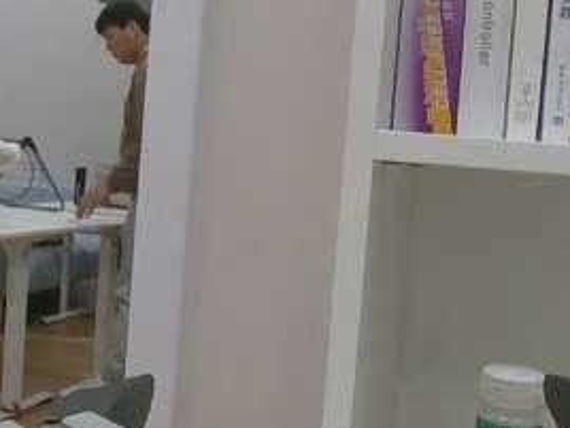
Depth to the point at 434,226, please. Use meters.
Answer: 0.731 m
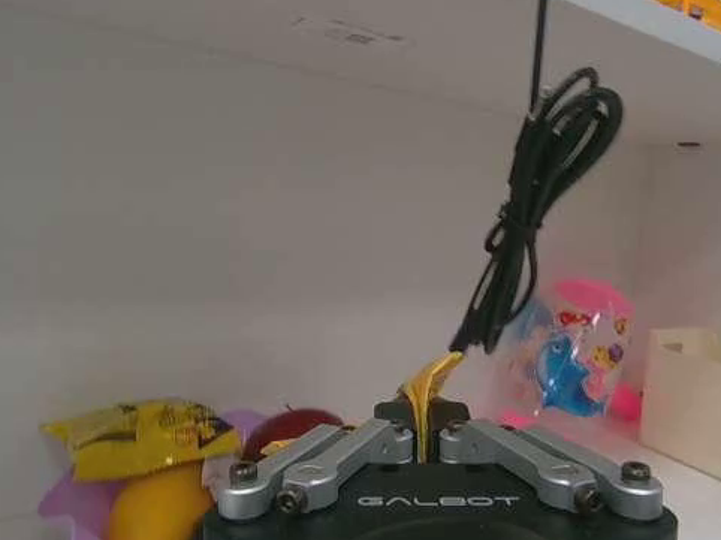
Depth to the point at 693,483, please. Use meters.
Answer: 0.511 m
